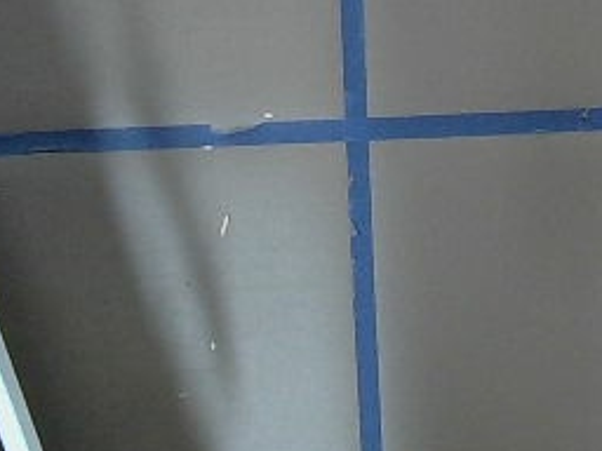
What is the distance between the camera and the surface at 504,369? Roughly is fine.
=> That's 48 cm.
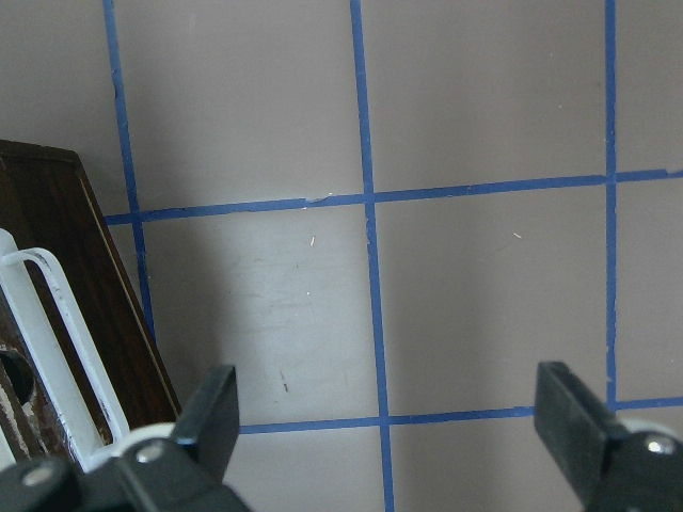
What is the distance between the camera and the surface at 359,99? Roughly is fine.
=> That's 48 cm.
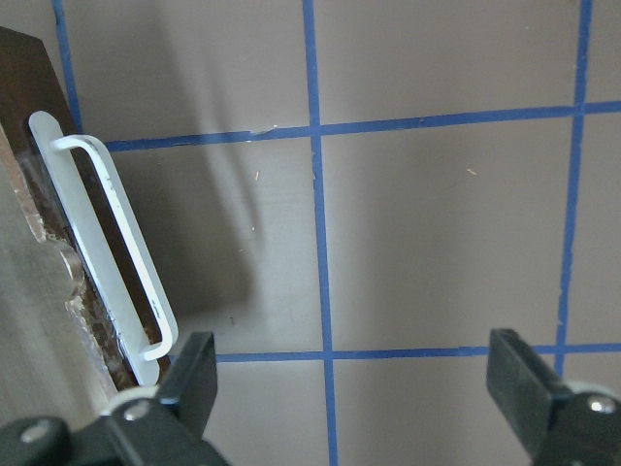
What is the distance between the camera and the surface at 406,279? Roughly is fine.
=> That's 46 cm.
